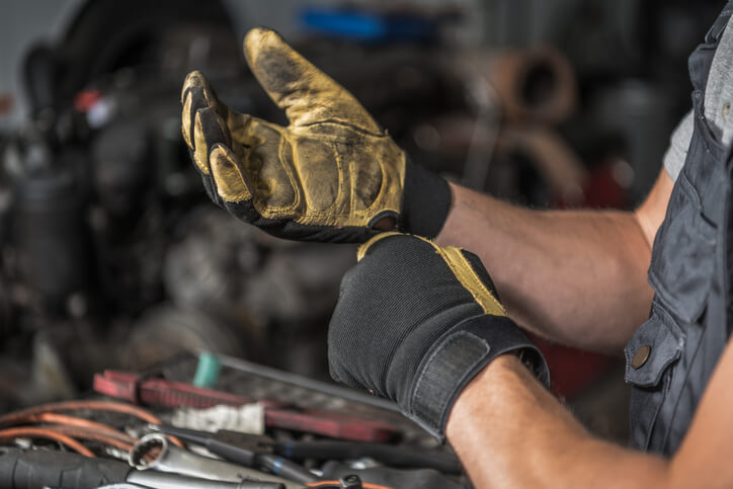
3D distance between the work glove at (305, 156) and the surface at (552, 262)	8.9 inches.
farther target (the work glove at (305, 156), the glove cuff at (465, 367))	The work glove.
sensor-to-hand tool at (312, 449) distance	32.6 inches.
